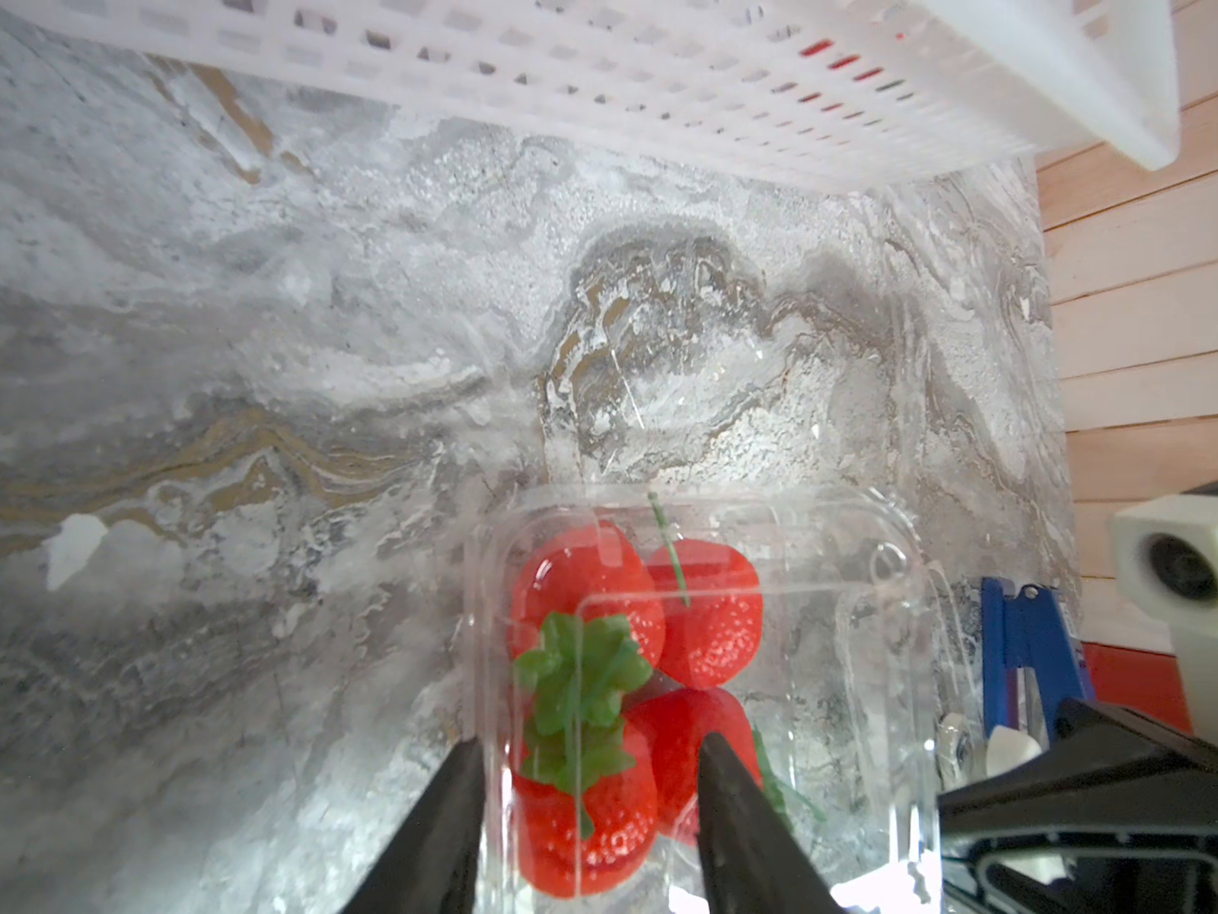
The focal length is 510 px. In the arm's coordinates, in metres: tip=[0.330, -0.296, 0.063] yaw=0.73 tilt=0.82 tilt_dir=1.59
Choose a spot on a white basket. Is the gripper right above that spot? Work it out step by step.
White basket: pixel (849, 93)
Going straight down, the gripper lands at: (527, 718)
Offset right in the image ≈ 0.060 m
Offset up in the image ≈ 0.138 m
Image right, in the arm's axes = (cos(yaw), sin(yaw)) = (cos(0.73), sin(0.73)) = (0.745, 0.667)
Image up, in the arm's axes = (-sin(yaw), cos(yaw)) = (-0.667, 0.745)
Move = offset right · image right + offset up · image up = 0.060 · (0.745, 0.667) + 0.138 · (-0.667, 0.745) = (-0.047, 0.143) m
Target = tip + move = (0.330, -0.296) + (-0.047, 0.143) = (0.283, -0.153) m
Distance to move = √((-0.047)² + 0.143²) = 0.151 m
Lined up (within 0.02 m)? 0.151 ≥ 0.02, so no
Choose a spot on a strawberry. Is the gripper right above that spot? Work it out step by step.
Strawberry: pixel (717, 611)
Going straight down, the gripper lands at: (527, 718)
Offset right in the image ≈ 0.048 m
Offset up in the image ≈ 0.019 m
Image right, in the arm's axes = (cos(yaw), sin(yaw)) = (cos(0.73), sin(0.73)) = (0.745, 0.667)
Image up, in the arm's axes = (-sin(yaw), cos(yaw)) = (-0.667, 0.745)
Move = offset right · image right + offset up · image up = 0.048 · (0.745, 0.667) + 0.019 · (-0.667, 0.745) = (0.023, 0.046) m
Target = tip + move = (0.330, -0.296) + (0.023, 0.046) = (0.353, -0.250) m
Distance to move = √(0.023² + 0.046²) = 0.051 m
Lined up (within 0.02 m)? 0.051 ≥ 0.02, so no
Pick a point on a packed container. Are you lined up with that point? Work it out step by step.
Packed container: pixel (798, 639)
Going straight down, the gripper lands at: (527, 718)
Offset right in the image ≈ 0.136 m
Offset up in the image ≈ -0.002 m
Image right, in the arm's axes = (cos(yaw), sin(yaw)) = (cos(0.73), sin(0.73)) = (0.745, 0.667)
Image up, in the arm's axes = (-sin(yaw), cos(yaw)) = (-0.667, 0.745)
Move = offset right · image right + offset up · image up = 0.136 · (0.745, 0.667) + (-0.002) · (-0.667, 0.745) = (0.103, 0.089) m
Target = tip + move = (0.330, -0.296) + (0.103, 0.089) = (0.433, -0.207) m
Distance to move = √(0.103² + 0.089²) = 0.136 m
Lined up (within 0.02 m)? 0.136 ≥ 0.02, so no
